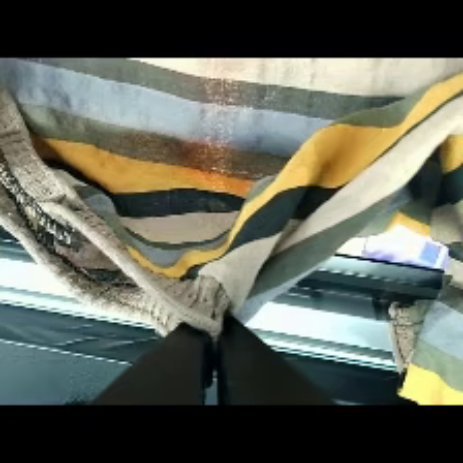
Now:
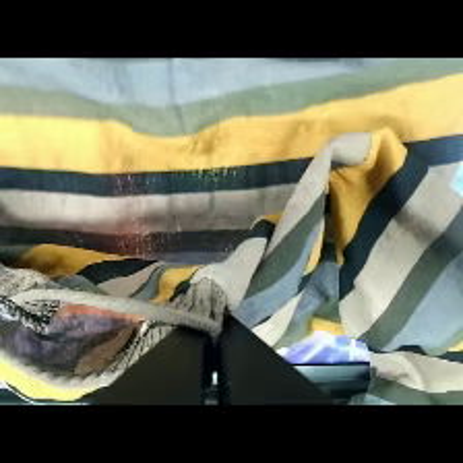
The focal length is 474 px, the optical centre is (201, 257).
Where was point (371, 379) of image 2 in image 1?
[442, 287]
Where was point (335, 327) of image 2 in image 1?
[422, 227]
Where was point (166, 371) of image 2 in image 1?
on the gripper
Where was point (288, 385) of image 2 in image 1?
on the gripper
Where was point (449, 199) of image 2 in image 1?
out of view
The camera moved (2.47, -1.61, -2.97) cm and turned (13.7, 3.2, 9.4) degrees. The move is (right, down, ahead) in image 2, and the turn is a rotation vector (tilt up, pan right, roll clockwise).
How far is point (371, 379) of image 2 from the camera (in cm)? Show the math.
In image 1: (442, 287)
Lens distortion: small
Without the rotation = (442, 287) rotated by (-13.7, -3.2, -9.4) degrees = (428, 363)
Parallax in x = 428 − 371 = 57 px
Pixels from centre = 428 − 201 = 227 px
Depth = (focal length × move right − pixels from centre × move ahead) ÷ parallax = (474 × 2.47 − 227 × (-2.97)) ÷ 57 = (1170.78 − (-674.19)) ÷ 57 = 1844.97 ÷ 57 = 32.4 cm
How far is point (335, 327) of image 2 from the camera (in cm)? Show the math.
In image 1: (422, 227)
Lens distortion: small
Without the rotation = (422, 227) rotated by (-13.7, -3.2, -9.4) degrees = (393, 307)
Parallax in x = 393 − 335 = 58 px
Pixels from centre = 393 − 201 = 192 px
Depth = (focal length × move right − pixels from centre × move ahead) ÷ parallax = (474 × 2.47 − 192 × (-2.97)) ÷ 58 = (1170.78 − (-570.24)) ÷ 58 = 1741.02 ÷ 58 = 30.0 cm
